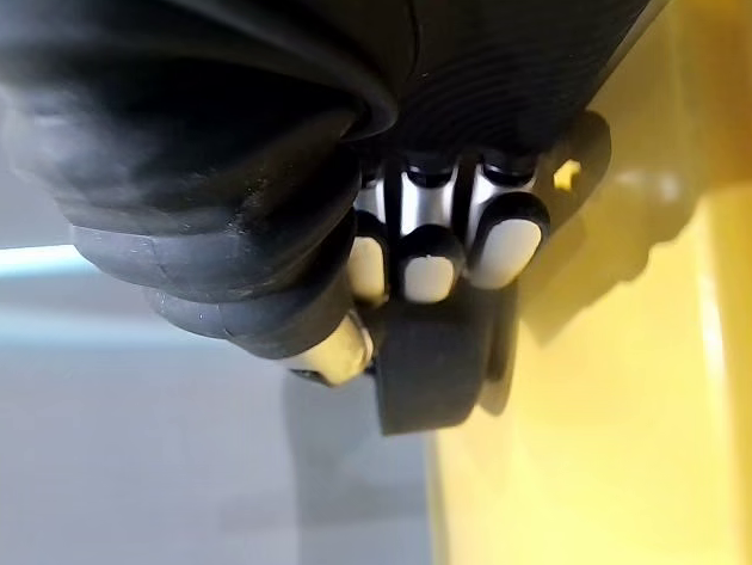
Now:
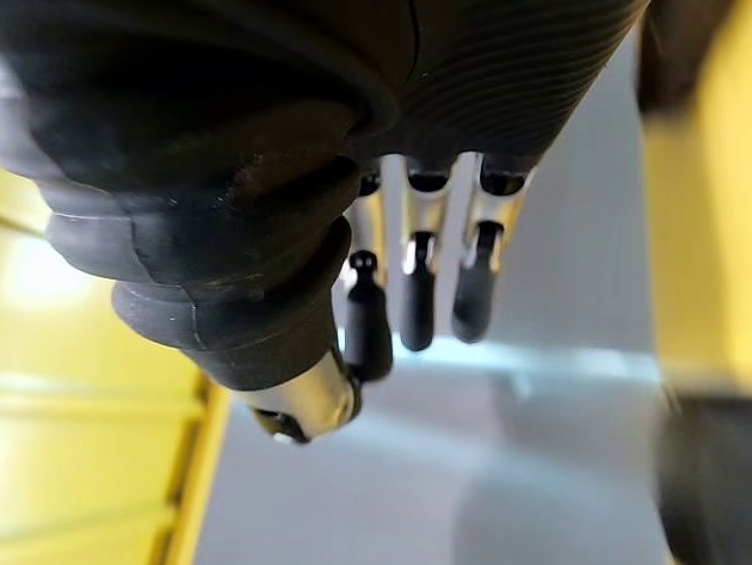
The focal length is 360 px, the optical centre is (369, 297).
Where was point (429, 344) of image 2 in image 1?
moved
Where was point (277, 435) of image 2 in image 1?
on the gripper
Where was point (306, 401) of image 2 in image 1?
on the gripper
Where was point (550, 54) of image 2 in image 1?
on the gripper
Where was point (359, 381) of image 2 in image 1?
on the gripper
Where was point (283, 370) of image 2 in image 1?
on the gripper
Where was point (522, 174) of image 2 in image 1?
on the gripper
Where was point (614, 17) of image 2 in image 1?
on the gripper
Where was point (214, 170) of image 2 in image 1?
on the gripper
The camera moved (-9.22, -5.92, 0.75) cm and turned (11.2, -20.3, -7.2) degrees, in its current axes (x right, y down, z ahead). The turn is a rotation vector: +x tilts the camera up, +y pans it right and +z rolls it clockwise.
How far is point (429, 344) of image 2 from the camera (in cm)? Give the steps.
Match in image 1: it moved, so can't triangulate
Depth ≈ 15.8 cm
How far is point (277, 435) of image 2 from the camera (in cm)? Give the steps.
Match in image 1: it moves with the camera, so can't triangulate
Depth ≈ 10.1 cm
